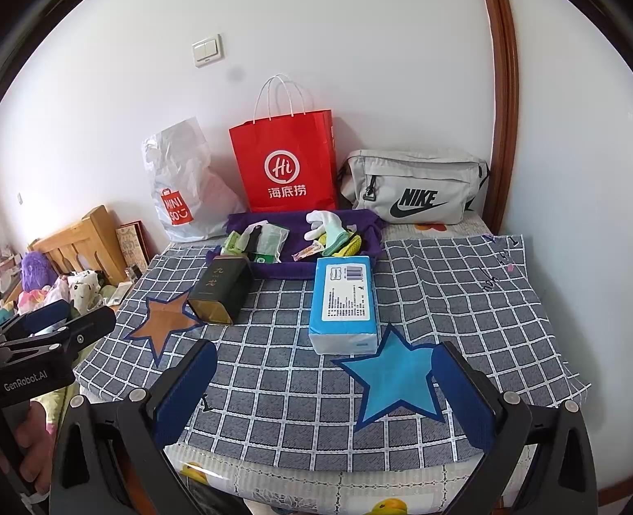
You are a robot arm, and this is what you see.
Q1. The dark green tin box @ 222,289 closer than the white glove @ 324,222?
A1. yes

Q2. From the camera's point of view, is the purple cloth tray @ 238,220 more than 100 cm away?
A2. no

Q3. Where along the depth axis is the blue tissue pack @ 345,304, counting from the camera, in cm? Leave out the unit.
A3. 34.5

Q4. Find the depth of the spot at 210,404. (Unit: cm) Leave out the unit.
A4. 29.3

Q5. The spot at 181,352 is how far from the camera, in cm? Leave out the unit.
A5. 36.5

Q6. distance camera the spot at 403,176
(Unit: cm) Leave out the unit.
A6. 54.1

